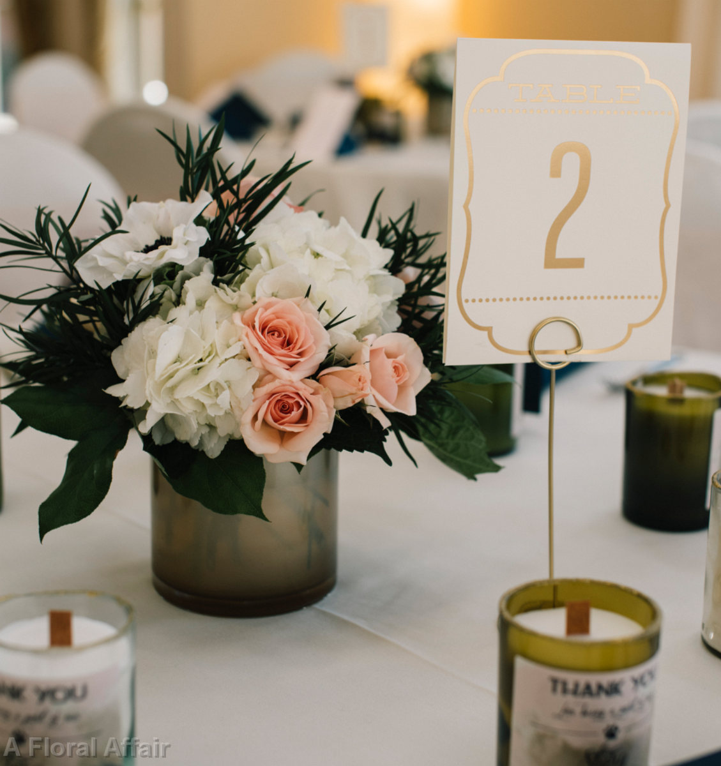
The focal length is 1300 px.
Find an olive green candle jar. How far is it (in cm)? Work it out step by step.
Location: (491, 410)
Endpoints: (489, 364), (506, 453)
Size in pixels = √((506 - 489)² + (453 - 364)²) = 91 px
True size ≈ 6.9 cm
Depth = focal length · true size / size in pixels = 1300 · 6.9 / 91 = 98.6 cm
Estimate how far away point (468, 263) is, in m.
0.672
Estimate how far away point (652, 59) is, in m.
0.674
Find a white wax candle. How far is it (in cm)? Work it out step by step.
Location: (598, 623)
Endpoints: (513, 617), (642, 628)
Size in pixels = √((642 - 513)² + (628 - 617)²) = 129 px
True size ≈ 5.7 cm
Depth = focal length · true size / size in pixels = 1300 · 5.7 / 129 = 57.4 cm
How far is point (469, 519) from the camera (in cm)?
88.3
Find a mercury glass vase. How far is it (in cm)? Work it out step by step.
Location: (250, 545)
Endpoints: (153, 571), (336, 521)
Size in pixels = √((336 - 153)² + (571 - 521)²) = 190 px
True size ≈ 10.6 cm
Depth = focal length · true size / size in pixels = 1300 · 10.6 / 190 = 72.5 cm
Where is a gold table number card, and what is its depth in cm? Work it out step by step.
Location: (564, 198)
Endpoints: (546, 359), (583, 43)
Size in pixels = √((583 - 546)² + (359 - 43)²) = 318 px
True size ≈ 16.5 cm
Depth = focal length · true size / size in pixels = 1300 · 16.5 / 318 = 67.5 cm
